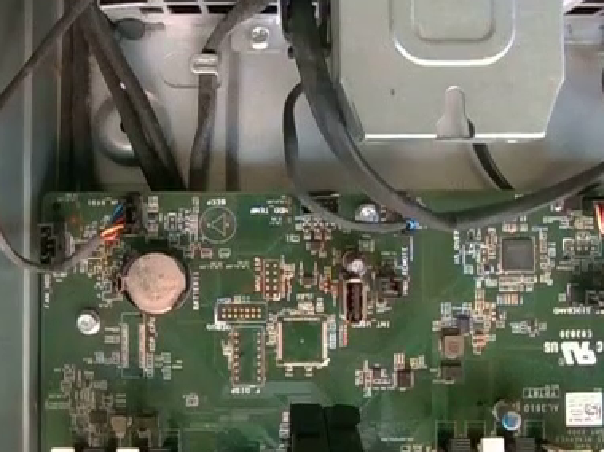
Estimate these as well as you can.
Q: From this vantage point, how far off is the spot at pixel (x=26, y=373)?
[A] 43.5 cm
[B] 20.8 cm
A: B
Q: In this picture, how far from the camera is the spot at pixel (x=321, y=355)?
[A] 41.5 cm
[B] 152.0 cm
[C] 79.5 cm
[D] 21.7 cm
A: D
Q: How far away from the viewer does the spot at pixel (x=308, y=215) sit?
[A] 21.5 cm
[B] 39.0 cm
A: A
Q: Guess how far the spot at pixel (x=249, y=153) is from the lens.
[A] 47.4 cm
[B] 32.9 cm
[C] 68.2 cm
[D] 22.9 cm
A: D
